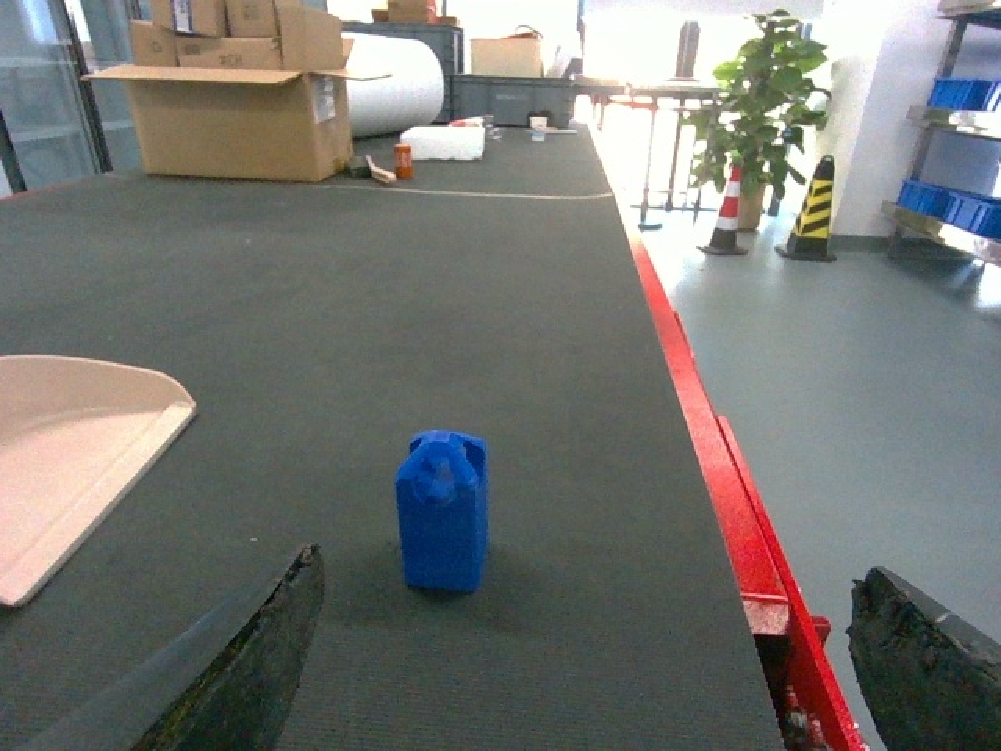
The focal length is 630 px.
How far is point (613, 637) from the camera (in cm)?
34.0
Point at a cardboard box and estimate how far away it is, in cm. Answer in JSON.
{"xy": [150, 39], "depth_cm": 144.0}
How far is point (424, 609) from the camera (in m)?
0.354
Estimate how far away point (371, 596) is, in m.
0.291
